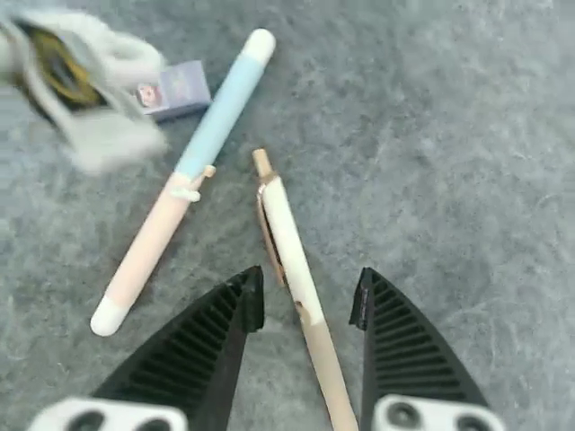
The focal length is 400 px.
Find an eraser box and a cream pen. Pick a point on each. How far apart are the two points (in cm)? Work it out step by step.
Eraser box: pixel (172, 90), depth: about 16.8 cm
Cream pen: pixel (292, 260), depth: about 18.1 cm
Difference in the image plane: about 8.8 cm
Depth difference = 18.1 - 16.8 = 1.3 cm
Total distance = sqrt(difference in the image plane^2 + depth difference^2) = sqrt(8.8^2 + 1.3^2) = 8.9 cm
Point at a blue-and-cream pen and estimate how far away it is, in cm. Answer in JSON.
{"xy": [181, 180], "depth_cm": 17.1}
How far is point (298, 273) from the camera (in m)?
0.180
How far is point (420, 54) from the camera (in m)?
0.207
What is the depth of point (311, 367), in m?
0.186
